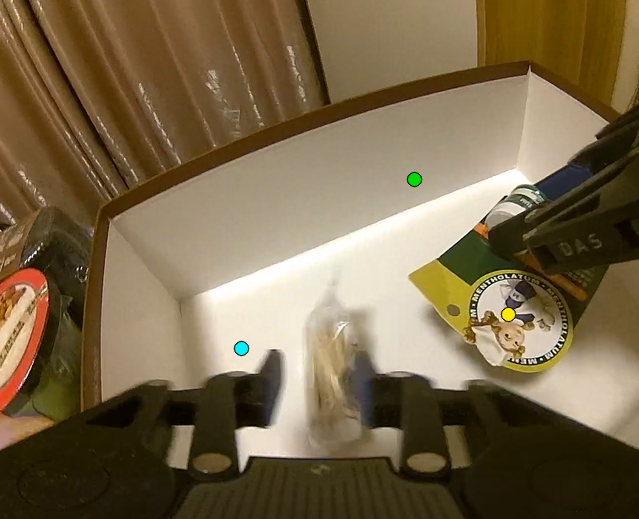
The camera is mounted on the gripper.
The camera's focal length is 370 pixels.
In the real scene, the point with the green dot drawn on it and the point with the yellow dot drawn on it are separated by 14.3 centimetres, point to point.
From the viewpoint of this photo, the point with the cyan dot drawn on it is 25.8 centimetres away.
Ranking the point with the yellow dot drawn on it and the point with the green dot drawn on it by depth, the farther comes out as the point with the green dot drawn on it.
